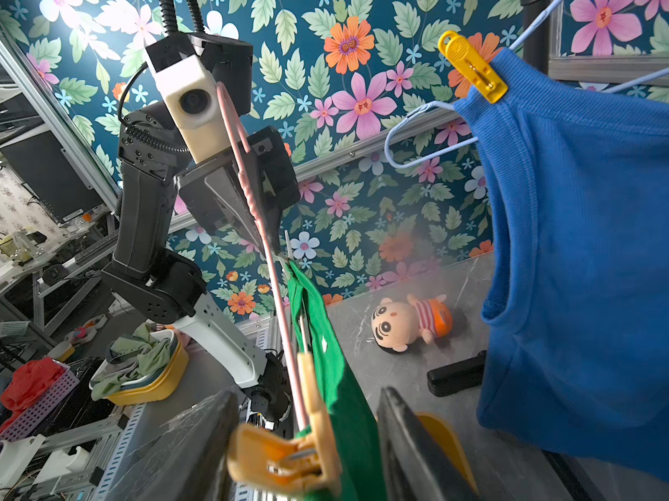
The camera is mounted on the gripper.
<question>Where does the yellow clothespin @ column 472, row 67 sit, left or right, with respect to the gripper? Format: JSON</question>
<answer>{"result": "right"}</answer>
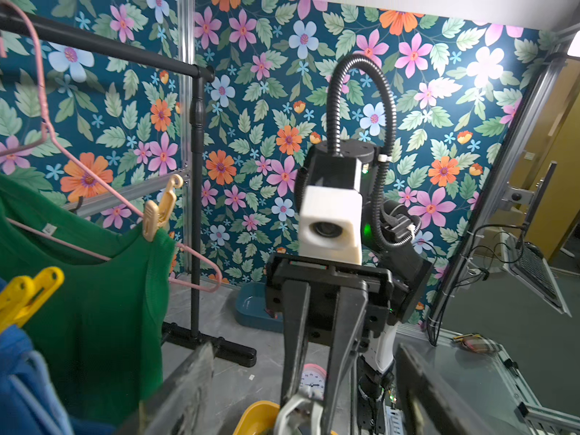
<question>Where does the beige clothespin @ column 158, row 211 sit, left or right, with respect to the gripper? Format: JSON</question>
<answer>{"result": "left"}</answer>
